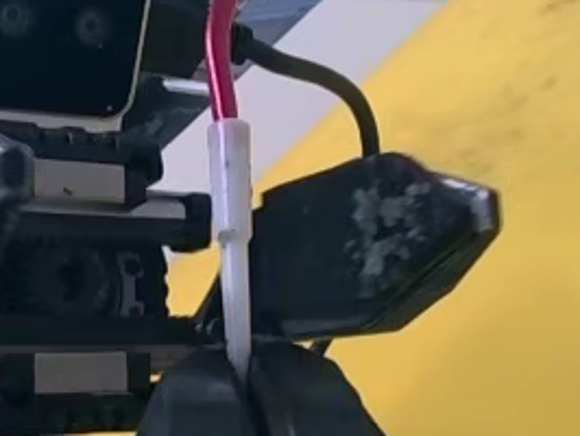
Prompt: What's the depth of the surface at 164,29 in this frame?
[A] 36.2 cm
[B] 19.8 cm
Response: [B] 19.8 cm

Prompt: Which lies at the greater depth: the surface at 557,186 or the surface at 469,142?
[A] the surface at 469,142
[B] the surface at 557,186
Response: [A] the surface at 469,142

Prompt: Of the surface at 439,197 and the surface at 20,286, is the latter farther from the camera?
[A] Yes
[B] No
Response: [A] Yes

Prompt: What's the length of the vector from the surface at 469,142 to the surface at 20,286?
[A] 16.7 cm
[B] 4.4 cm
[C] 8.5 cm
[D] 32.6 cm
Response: [D] 32.6 cm

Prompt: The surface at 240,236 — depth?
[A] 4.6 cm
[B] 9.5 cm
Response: [B] 9.5 cm

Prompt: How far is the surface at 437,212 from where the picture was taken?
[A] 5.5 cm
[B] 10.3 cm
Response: [B] 10.3 cm

